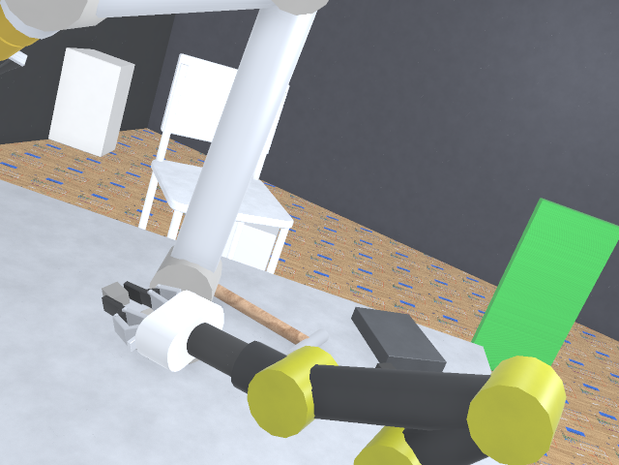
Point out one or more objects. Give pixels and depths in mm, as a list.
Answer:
- hammer (271, 321): 1183 mm
- block (116, 293): 839 mm
- box (397, 340): 1256 mm

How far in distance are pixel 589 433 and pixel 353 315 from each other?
1652 millimetres

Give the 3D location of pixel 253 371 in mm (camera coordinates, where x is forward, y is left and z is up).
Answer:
(713, 62, -155)

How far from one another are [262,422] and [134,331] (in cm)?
20.2

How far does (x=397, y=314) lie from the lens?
1370 mm

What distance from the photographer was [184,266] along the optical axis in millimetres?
944

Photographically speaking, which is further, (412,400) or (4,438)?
(4,438)

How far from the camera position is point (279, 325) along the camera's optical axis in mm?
1176

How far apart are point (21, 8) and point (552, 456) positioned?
220.5 centimetres

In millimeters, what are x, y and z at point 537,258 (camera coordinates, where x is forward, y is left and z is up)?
(2525, -913, -103)

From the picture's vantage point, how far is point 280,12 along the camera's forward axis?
834 millimetres

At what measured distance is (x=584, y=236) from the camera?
2.48 meters

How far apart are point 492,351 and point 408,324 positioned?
1.48 m

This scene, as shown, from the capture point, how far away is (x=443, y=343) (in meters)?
1.38

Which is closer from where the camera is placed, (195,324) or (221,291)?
(195,324)

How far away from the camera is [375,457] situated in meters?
0.64

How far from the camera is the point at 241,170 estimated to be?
2.994 ft

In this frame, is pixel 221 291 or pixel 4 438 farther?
pixel 221 291
